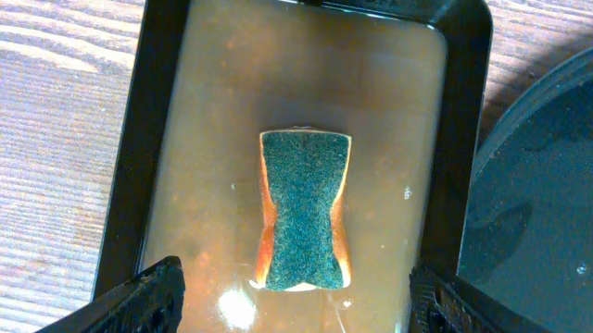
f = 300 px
> Relative to the camera, is point x=470, y=155 farther off than point x=379, y=271?
No.
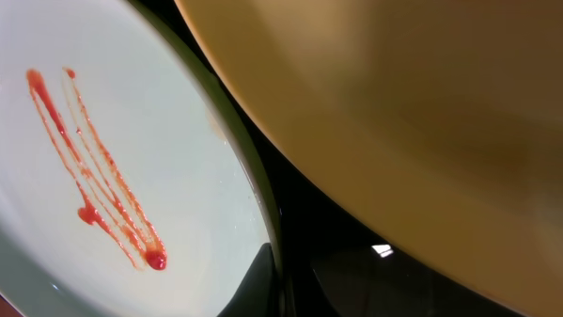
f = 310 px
> Relative to the camera, is point x=69, y=228 farther off than point x=325, y=21?
Yes.
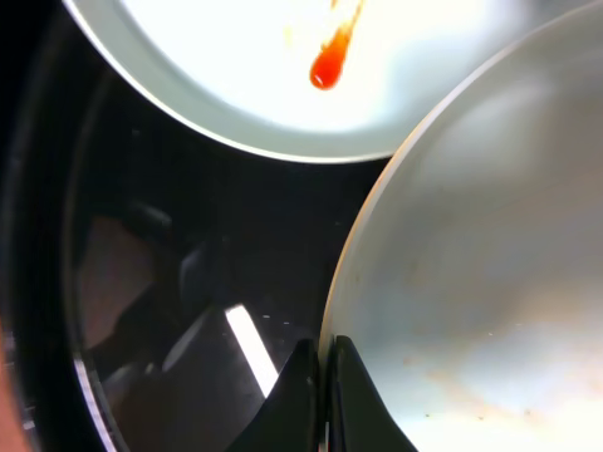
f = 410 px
> Relative to the camera, is point x=285, y=128 farther off than point x=96, y=285?
No.
